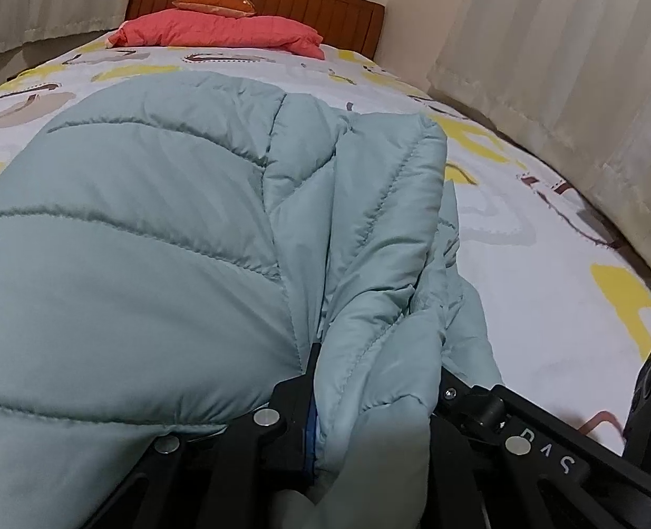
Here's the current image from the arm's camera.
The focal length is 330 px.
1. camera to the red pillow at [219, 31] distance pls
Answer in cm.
about 96.4 cm
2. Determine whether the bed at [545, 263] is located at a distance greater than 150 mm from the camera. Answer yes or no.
yes
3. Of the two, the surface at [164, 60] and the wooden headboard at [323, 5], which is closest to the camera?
the surface at [164, 60]
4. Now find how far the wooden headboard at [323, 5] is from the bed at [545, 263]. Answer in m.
about 1.723 m
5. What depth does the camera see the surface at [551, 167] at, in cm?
about 62.0 cm
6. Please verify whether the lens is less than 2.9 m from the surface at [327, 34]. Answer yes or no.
yes
